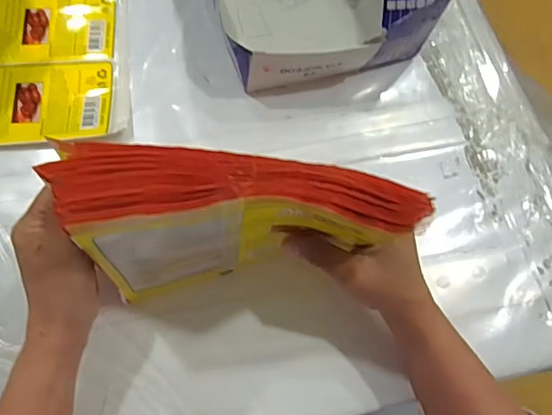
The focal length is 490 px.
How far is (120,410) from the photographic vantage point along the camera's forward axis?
36.4 centimetres

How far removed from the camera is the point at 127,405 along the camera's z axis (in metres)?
0.37

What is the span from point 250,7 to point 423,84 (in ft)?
0.60

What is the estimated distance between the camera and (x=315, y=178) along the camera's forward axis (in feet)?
0.80

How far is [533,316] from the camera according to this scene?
43.1 cm

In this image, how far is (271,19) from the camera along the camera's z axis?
47.3 centimetres

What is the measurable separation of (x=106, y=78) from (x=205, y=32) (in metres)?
0.11

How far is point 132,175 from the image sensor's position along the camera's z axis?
0.23 metres

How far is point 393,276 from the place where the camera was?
336mm

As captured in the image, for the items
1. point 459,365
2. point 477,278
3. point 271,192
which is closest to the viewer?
point 271,192

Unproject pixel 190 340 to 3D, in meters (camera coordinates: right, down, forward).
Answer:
(-0.069, 0.102, 0.382)

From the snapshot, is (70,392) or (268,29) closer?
(70,392)

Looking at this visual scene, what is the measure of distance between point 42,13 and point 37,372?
0.34m

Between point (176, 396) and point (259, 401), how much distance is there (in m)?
0.06

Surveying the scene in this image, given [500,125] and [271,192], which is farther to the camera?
[500,125]

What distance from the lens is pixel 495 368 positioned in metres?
0.42

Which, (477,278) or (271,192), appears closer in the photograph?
(271,192)

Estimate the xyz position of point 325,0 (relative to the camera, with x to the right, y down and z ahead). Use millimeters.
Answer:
(46, -206, 483)

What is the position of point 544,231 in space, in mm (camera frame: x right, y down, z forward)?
(222, 17, 451)

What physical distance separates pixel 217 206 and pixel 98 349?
211 millimetres

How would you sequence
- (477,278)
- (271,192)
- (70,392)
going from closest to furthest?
(271,192) < (70,392) < (477,278)

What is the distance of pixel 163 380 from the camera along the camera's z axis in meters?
0.38

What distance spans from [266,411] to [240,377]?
0.03 meters
